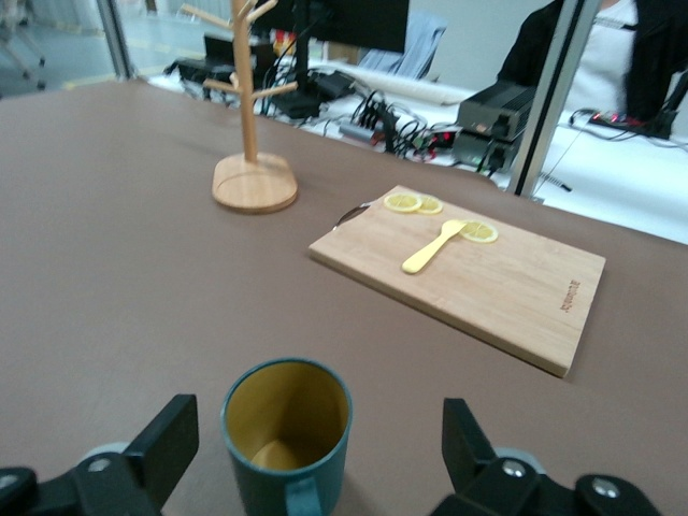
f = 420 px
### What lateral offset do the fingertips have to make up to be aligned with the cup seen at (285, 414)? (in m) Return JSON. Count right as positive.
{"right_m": -0.038}

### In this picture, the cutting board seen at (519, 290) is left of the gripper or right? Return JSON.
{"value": "right"}

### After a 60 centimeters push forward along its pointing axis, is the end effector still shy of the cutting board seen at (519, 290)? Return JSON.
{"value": false}

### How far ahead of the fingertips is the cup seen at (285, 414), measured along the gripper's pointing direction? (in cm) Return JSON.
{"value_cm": 15.4}

